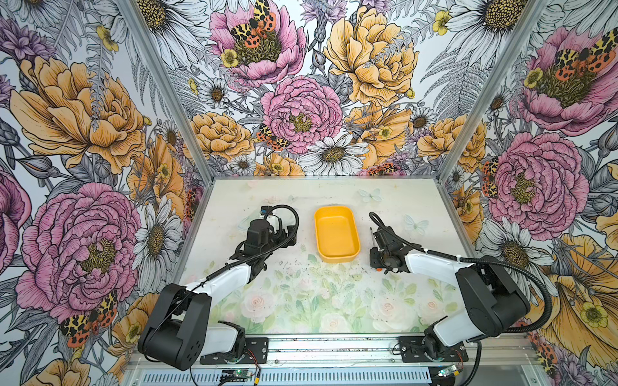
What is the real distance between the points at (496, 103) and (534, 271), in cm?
60.0
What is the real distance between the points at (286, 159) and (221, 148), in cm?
30.7
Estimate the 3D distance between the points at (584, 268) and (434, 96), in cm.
70.4
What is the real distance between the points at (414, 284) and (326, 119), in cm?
73.3
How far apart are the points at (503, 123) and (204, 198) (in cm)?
130.4
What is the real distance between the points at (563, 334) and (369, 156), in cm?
88.2
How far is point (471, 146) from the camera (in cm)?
105.7
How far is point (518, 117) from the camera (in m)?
0.816
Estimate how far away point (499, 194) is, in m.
0.900
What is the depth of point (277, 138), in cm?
109.9
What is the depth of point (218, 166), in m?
1.226
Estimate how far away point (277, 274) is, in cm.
91.5
